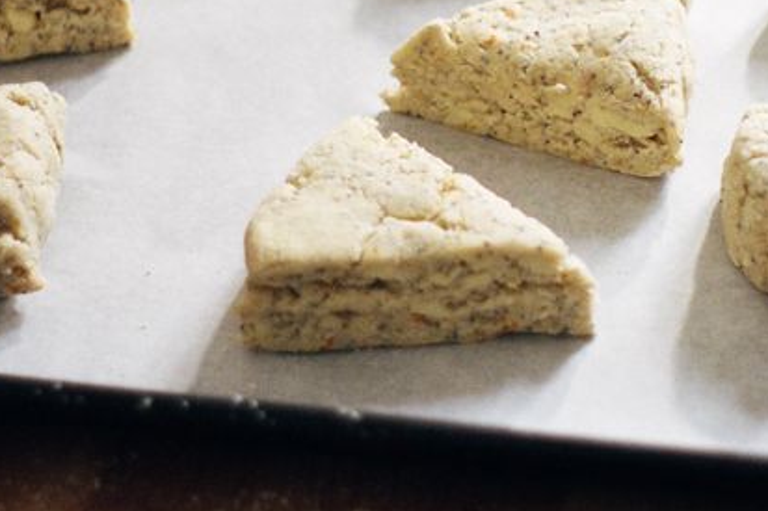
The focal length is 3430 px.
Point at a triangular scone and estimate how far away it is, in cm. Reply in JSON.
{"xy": [400, 255], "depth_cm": 91.4}
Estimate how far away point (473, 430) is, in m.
0.89
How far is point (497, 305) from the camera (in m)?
0.92
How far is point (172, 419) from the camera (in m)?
0.90
